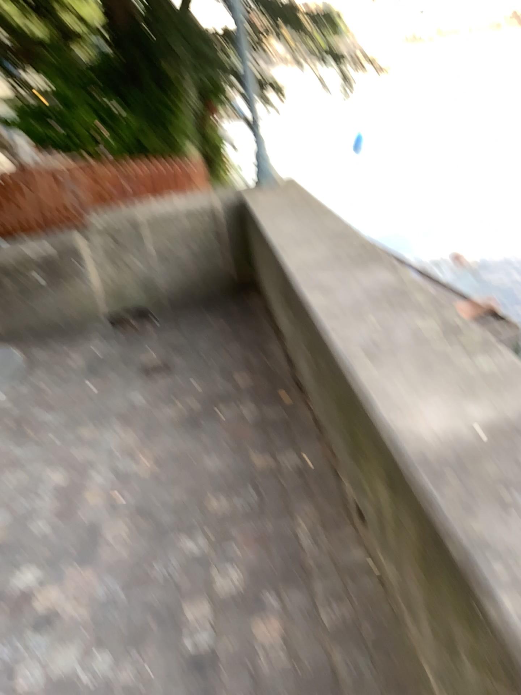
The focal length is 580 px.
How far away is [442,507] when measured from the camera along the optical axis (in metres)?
1.11

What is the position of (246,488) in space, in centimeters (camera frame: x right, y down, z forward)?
(-6, 58, 236)

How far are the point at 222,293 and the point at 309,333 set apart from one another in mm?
2556

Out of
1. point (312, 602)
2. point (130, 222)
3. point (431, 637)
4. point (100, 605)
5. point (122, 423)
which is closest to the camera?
point (431, 637)

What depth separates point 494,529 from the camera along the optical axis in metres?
1.04

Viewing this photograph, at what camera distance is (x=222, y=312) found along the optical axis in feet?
13.9

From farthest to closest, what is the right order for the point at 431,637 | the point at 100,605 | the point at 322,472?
1. the point at 322,472
2. the point at 100,605
3. the point at 431,637

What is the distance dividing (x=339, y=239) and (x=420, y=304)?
0.98 m

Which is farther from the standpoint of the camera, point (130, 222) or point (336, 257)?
point (130, 222)

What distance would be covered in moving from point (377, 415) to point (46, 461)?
1977 millimetres

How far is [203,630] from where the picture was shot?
1.78 m

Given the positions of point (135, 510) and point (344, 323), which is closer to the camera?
point (344, 323)

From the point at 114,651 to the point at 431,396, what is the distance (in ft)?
4.05

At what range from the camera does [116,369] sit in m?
3.69

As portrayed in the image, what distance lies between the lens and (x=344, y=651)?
1634 millimetres

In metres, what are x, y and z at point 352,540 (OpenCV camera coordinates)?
(0.32, 0.67, 2.02)

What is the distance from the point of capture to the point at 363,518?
192 centimetres

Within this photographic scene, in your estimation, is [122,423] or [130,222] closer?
[122,423]

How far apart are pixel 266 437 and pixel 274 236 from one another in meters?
1.03

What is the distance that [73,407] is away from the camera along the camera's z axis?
10.8 feet

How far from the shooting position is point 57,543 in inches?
89.5

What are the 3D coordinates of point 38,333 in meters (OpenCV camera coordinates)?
(-1.70, -0.09, 4.41)

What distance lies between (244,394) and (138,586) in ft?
4.19
